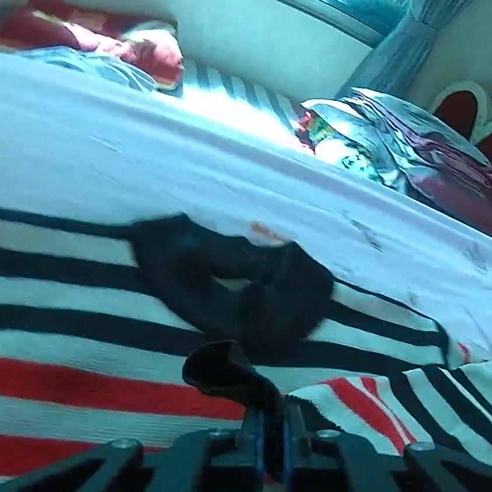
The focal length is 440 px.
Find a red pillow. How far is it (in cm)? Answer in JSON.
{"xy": [143, 41], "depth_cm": 115.9}
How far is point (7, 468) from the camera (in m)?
0.15
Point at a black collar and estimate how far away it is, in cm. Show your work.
Pixel: (182, 258)
Edge pixels: (130, 228), (317, 324)
Apparent span = sqrt((317 - 130)**2 + (324 - 228)**2) = 210 px
Actual span ~ 14.7 cm
Distance from the camera = focal length * actual span / apparent span = 440 * 14.7 / 210 = 30.8 cm
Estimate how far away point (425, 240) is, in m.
0.53
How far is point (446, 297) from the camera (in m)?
0.46
